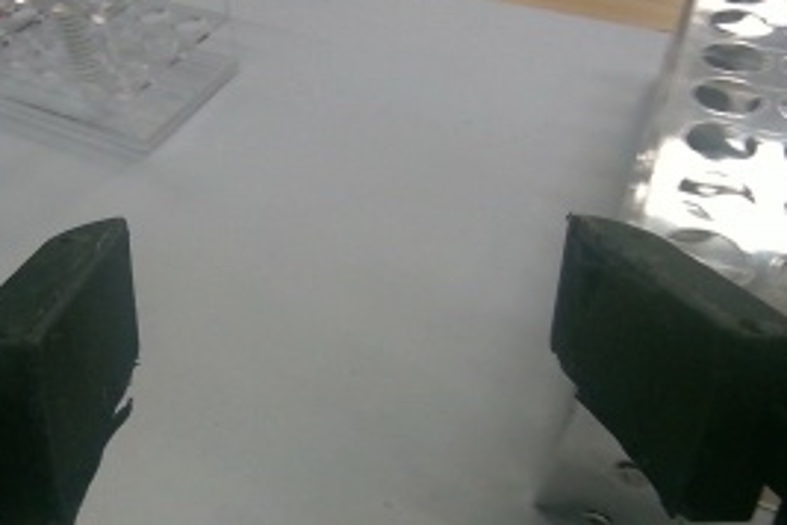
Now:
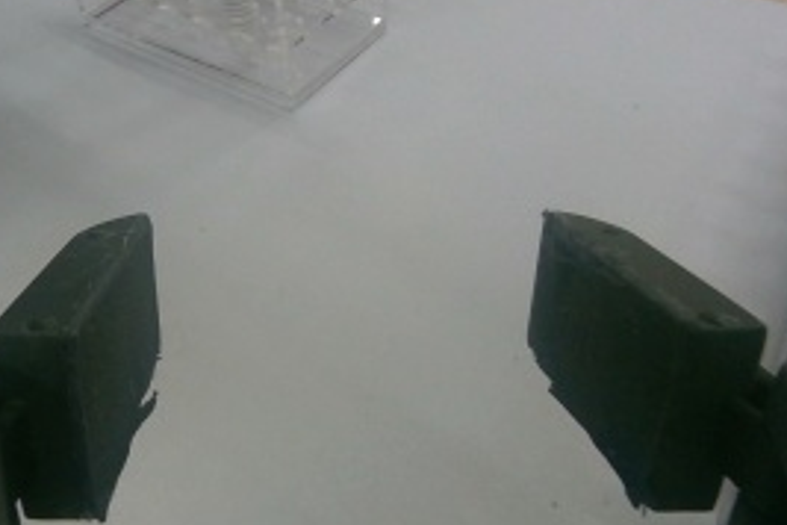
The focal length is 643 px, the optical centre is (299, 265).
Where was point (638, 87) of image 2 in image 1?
[469, 104]
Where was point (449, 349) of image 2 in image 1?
[293, 367]
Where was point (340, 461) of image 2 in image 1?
[188, 488]
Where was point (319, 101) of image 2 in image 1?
[175, 142]
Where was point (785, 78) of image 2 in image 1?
[596, 86]
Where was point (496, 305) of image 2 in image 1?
[338, 320]
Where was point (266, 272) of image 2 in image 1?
hidden
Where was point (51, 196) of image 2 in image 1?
out of view
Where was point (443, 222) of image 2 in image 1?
[290, 247]
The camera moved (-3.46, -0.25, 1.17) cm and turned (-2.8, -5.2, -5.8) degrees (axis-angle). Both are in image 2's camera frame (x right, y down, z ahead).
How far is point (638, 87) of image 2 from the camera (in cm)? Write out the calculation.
Match in image 1: (469, 104)
Lens distortion: small
With the camera's turn undone = (469, 104) rotated by (2.8, 5.2, 5.8) degrees = (554, 87)
Shift in x = 554 − 638 = -84 px
Pixels from centre = 554 − 299 = 255 px
Depth = (focal length × move right − pixels from centre × move ahead) / shift = (643 × (-3.46) − 255 × 1.17) / (-84) = (-2224.78 − 298.35) / (-84) = -2523.13 / (-84) = 30.0 cm
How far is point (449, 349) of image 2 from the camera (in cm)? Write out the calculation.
Match in image 1: (293, 367)
Lens distortion: small
With the camera's turn undone = (293, 367) rotated by (2.8, 5.2, 5.8) degrees = (343, 337)
Shift in x = 343 − 449 = -106 px
Pixels from centre = 343 − 299 = 44 px
Depth = (focal length × move right − pixels from centre × move ahead) / shift = (643 × (-3.46) − 44 × 1.17) / (-106) = (-2224.78 − 51.48) / (-106) = -2276.26 / (-106) = 21.5 cm
